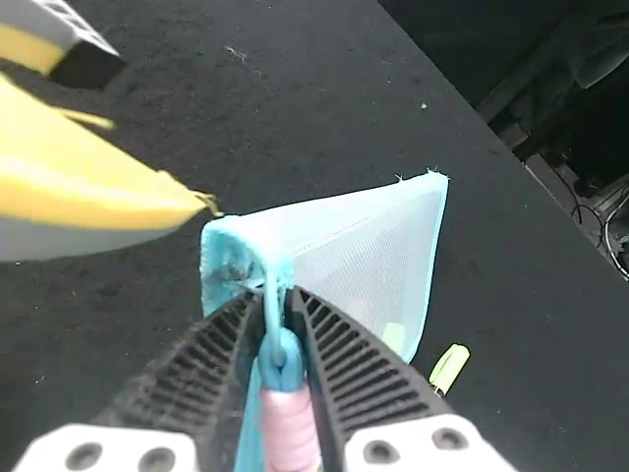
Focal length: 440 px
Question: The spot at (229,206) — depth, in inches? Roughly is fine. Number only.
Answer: 13

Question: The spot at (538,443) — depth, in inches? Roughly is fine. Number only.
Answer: 13

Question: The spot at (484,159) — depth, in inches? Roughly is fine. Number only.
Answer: 17

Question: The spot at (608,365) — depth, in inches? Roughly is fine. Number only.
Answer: 15

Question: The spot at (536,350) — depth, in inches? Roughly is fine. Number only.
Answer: 14

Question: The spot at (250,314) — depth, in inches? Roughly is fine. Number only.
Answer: 5

